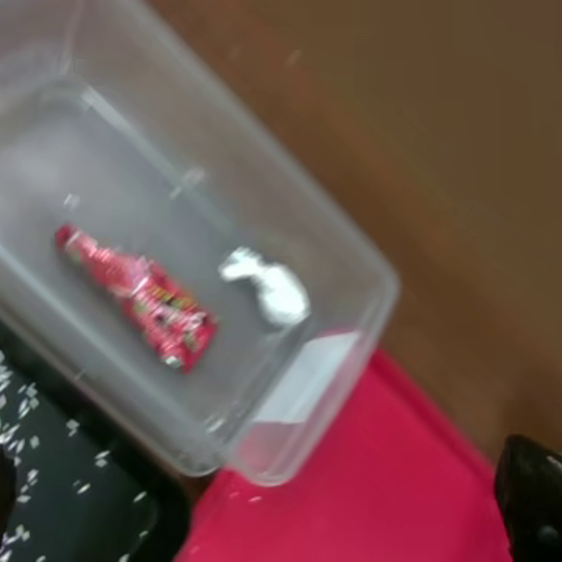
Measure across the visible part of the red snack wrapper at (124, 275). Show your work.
Real span ≈ 13.0 cm
Opposite edges: (77, 228), (202, 353)
Span in the image = √((202 - 77)² + (353 - 228)²) = 177 px
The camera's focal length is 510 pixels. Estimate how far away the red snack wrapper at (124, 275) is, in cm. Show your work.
Distance = focal length × real span / span in the image = 510 × 13.0 / 177 = 37.5 cm
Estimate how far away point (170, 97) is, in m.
0.37
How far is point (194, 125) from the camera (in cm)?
37.4
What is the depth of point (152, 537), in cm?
33.1
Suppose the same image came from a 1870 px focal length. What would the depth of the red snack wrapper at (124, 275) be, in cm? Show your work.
Distance = focal length × real span / span in the image = 1870 × 13.0 / 177 = 137.3 cm
